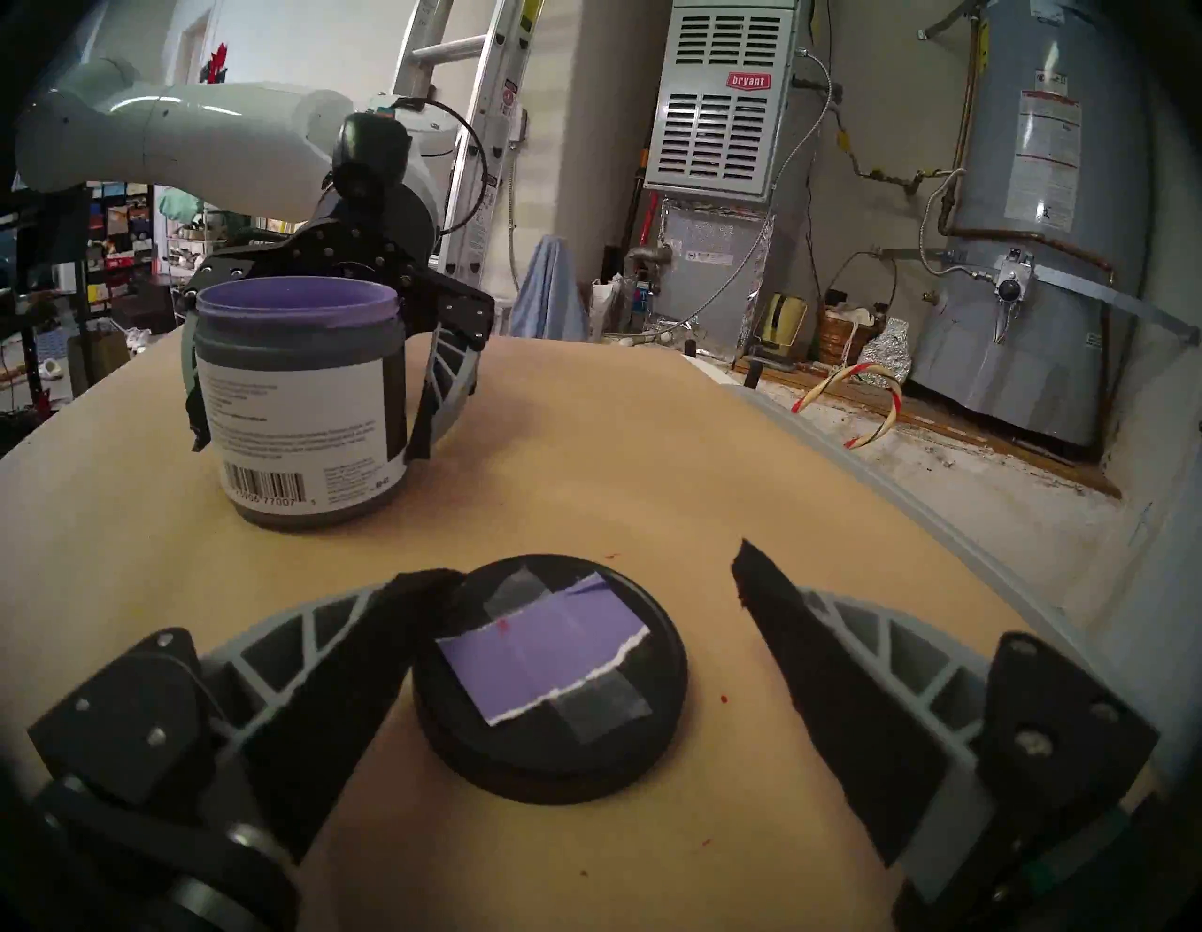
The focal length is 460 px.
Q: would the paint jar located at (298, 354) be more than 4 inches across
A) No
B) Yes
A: A
